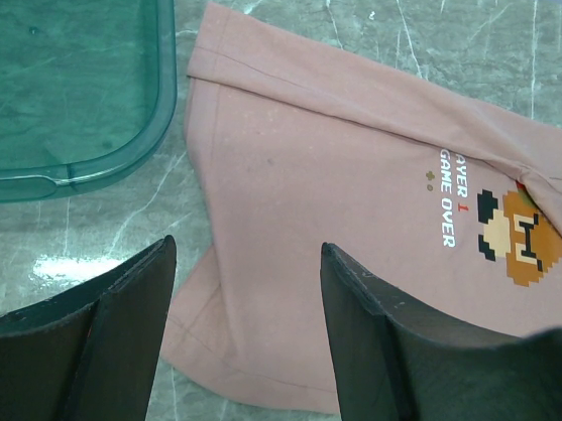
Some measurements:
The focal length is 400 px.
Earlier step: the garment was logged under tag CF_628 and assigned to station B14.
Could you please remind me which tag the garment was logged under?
The garment was logged under tag CF_628.
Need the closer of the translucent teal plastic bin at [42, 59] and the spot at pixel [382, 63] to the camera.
I'd say the translucent teal plastic bin at [42, 59].
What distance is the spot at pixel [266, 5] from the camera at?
Roughly 17.6 inches from the viewpoint.
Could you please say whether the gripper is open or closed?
It is open.
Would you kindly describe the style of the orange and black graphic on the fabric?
Blocky, pixel-art style
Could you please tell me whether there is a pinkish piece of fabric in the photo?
Yes, there is.
